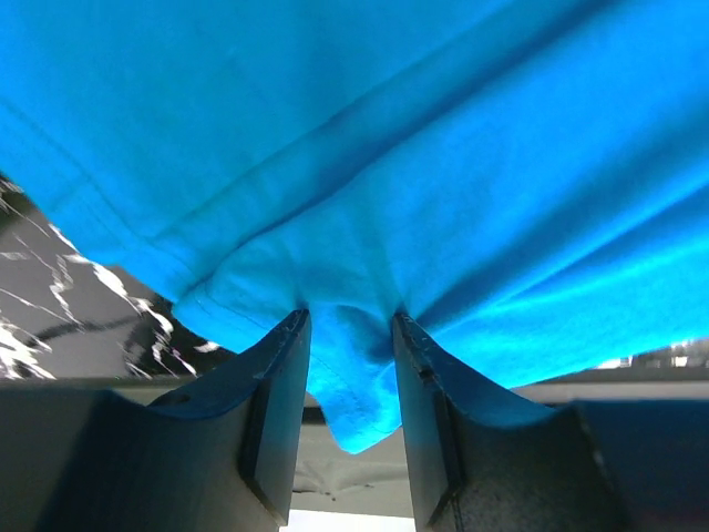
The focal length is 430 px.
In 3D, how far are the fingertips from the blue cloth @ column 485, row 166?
Measured from the fingertips, the blue cloth is 0.069m away.
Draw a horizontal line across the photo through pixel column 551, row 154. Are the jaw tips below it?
Yes.
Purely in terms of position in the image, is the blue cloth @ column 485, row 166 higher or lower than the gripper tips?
The blue cloth @ column 485, row 166 is higher in the image.
